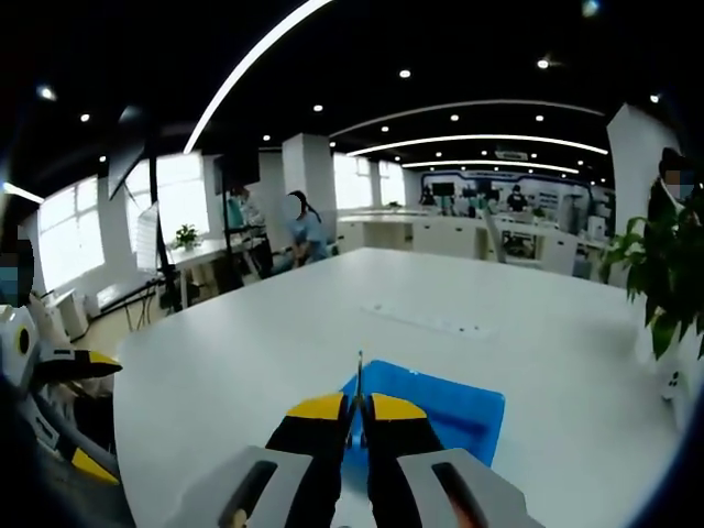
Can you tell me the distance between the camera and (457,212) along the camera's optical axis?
4917 mm

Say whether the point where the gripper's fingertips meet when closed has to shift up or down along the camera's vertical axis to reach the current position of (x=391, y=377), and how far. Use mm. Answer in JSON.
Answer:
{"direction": "down", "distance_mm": 55}

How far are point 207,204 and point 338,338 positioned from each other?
4.429 metres

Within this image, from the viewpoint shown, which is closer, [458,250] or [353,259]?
[353,259]

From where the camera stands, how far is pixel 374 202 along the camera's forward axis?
5.511 metres

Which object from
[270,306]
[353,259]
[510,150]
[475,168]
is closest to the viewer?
[270,306]

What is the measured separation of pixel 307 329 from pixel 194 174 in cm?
448.8

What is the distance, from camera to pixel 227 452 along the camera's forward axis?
18.3 cm

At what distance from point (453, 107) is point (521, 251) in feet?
9.690

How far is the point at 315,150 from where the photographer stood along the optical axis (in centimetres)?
371.4

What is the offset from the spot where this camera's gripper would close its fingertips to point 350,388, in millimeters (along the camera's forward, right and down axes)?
(115, -9, 59)

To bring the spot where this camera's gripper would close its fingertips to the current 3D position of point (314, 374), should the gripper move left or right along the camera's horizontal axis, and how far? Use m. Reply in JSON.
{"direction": "left", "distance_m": 0.065}

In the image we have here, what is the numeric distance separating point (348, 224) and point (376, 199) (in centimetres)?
254.6

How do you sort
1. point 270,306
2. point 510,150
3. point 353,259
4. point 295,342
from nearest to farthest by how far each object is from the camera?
point 295,342 → point 270,306 → point 353,259 → point 510,150

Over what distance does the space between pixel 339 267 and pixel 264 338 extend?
49.1 centimetres

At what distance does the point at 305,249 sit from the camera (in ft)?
7.180

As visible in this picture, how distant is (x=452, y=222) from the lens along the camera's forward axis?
7.753 ft

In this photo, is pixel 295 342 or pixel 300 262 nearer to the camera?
pixel 295 342

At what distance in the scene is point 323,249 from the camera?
2221 millimetres

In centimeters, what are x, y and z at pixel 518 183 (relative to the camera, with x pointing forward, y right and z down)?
(403.4, 377.5, -225.4)

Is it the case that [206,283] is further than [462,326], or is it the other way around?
[206,283]

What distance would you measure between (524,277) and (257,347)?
78.1 centimetres

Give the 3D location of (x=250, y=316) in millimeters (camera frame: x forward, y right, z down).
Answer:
(530, -258, 87)

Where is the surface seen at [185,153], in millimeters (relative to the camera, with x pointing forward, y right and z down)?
(2880, -3043, -2293)

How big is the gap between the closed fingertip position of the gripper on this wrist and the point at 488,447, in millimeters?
135

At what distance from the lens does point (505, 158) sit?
3.974 metres

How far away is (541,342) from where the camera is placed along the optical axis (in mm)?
316
